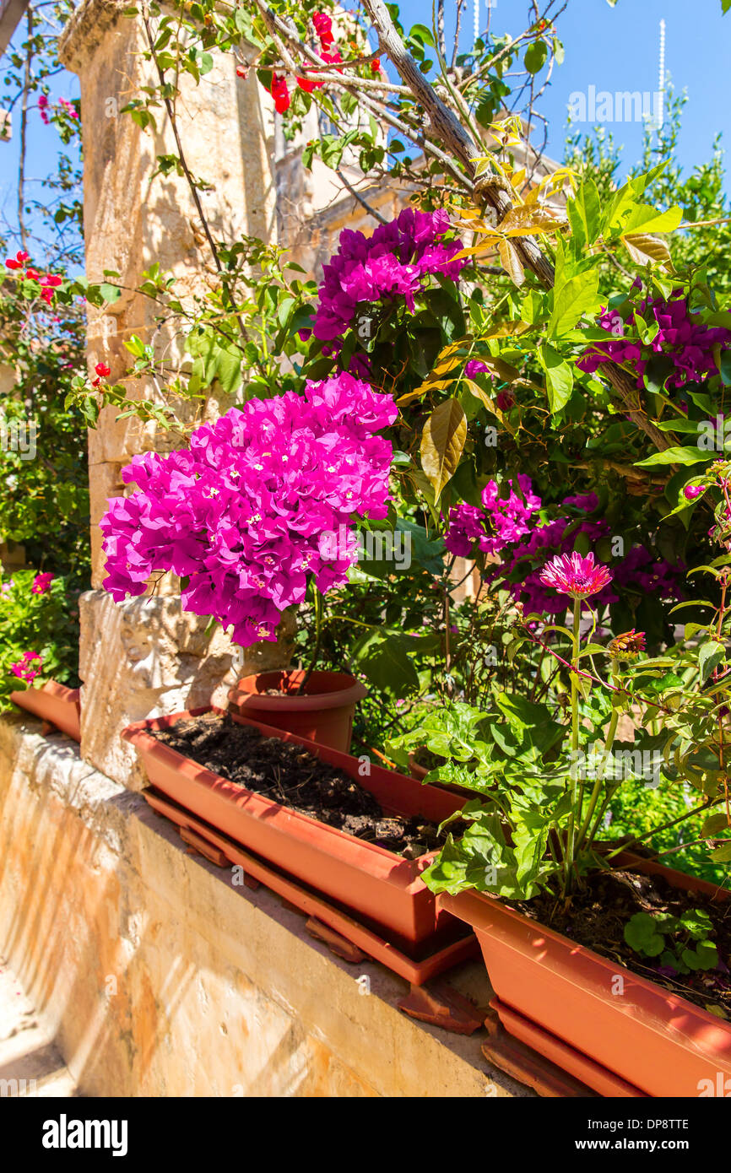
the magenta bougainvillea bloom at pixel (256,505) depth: 856 mm
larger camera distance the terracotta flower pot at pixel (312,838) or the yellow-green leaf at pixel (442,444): The terracotta flower pot
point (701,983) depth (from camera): 819 mm
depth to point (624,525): 1117 mm
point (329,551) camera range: 860 mm
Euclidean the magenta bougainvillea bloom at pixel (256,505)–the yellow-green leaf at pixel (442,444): 211 mm
